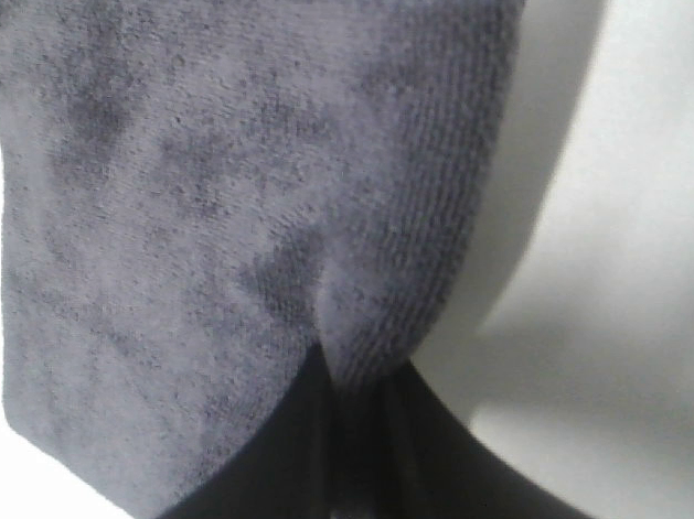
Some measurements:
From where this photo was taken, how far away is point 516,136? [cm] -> 10.0
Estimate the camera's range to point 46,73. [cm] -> 13.7
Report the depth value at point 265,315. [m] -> 0.120
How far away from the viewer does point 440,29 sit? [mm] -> 88
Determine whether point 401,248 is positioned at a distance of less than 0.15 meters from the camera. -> Yes.
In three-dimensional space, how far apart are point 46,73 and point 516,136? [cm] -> 11.5
